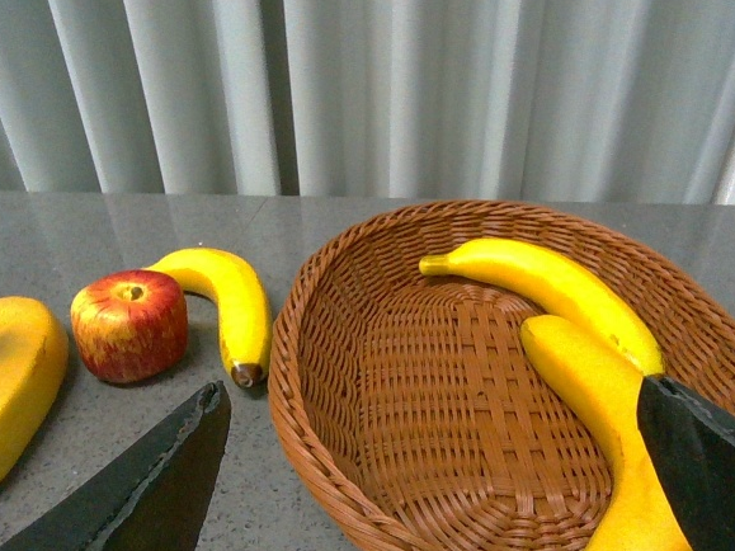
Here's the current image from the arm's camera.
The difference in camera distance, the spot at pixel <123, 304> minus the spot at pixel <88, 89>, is -0.279 m.
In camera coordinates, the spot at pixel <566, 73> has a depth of 0.582 m.
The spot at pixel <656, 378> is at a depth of 0.095 m.
